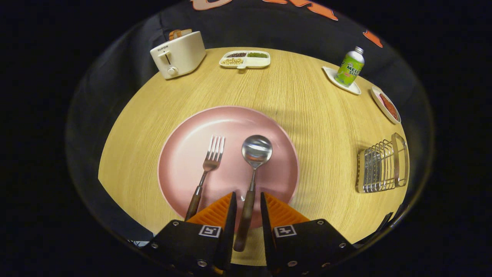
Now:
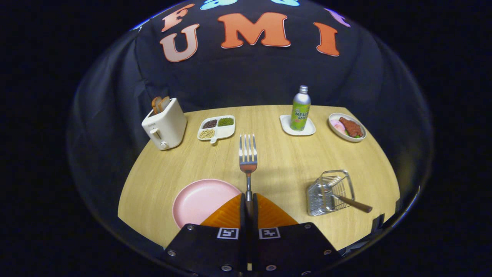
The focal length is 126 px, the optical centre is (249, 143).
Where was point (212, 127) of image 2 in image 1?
[240, 57]
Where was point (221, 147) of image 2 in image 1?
[251, 76]
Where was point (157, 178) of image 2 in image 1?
[151, 112]
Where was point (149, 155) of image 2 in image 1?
[150, 87]
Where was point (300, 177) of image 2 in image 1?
[352, 135]
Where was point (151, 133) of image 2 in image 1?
[159, 56]
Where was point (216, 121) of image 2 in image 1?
[244, 54]
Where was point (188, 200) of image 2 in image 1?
[188, 143]
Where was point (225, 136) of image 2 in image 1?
[257, 65]
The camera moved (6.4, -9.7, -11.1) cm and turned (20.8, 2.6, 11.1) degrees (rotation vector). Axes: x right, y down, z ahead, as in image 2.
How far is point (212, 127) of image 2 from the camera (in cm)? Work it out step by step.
Match in image 1: (240, 57)
Lens distortion: too large to triangulate
Depth: about 52.0 cm
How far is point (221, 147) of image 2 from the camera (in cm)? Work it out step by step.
Match in image 1: (251, 76)
Lens distortion: too large to triangulate
Depth: about 44.7 cm
